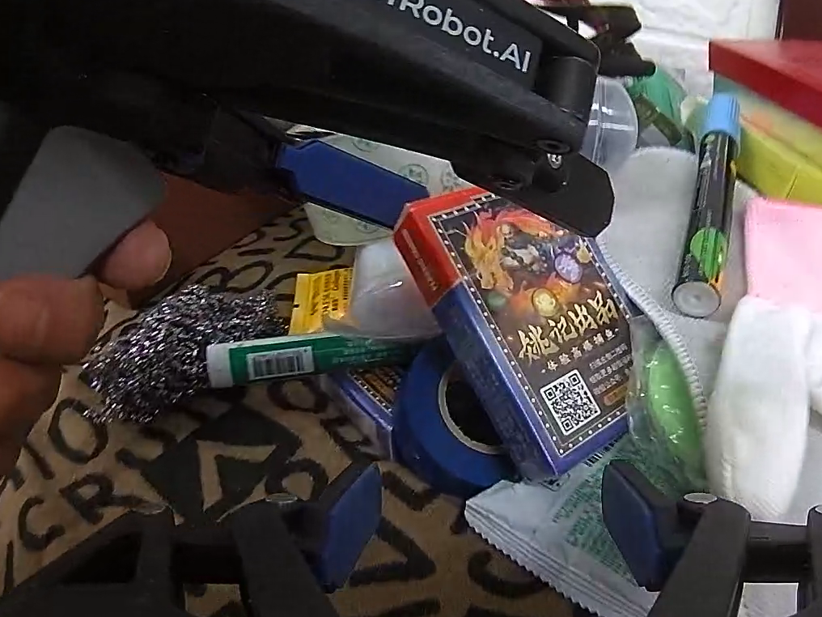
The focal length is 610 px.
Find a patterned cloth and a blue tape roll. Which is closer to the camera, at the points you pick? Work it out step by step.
Patterned cloth: at (238, 446), depth ≈ 21.2 cm
Blue tape roll: at (431, 446), depth ≈ 19.0 cm
Depths: 19.0 < 21.2
Closer to the camera: blue tape roll
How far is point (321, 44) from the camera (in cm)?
7.1
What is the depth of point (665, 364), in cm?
18.3
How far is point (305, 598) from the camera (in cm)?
6.5
